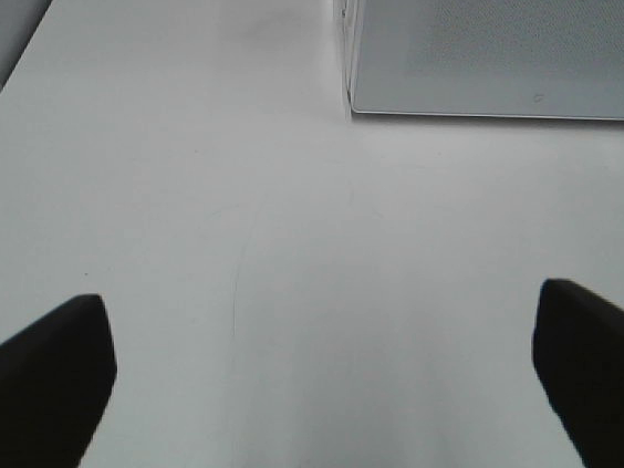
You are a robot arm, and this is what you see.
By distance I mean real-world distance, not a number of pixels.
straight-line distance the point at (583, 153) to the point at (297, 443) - 37.7 centimetres
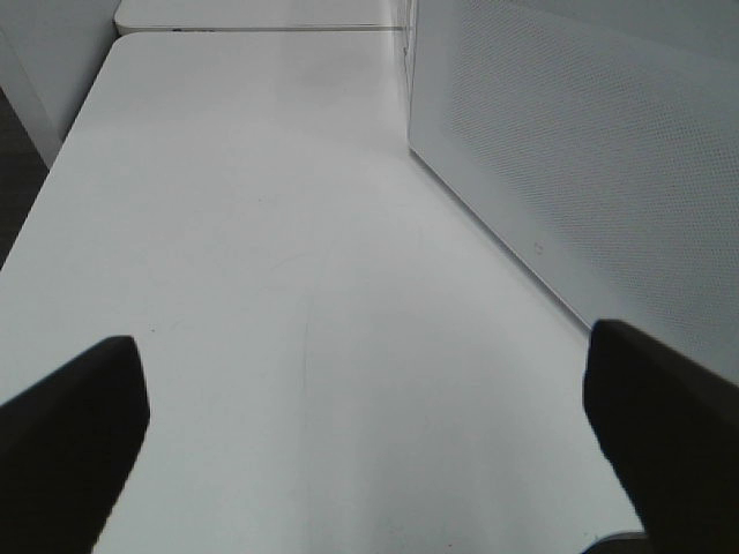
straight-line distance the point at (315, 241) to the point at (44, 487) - 39.8 centimetres
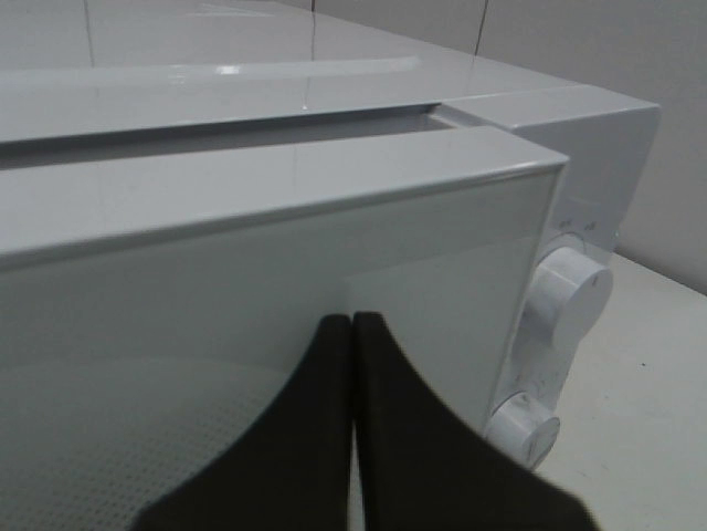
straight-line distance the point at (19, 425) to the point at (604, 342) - 50.4 centimetres
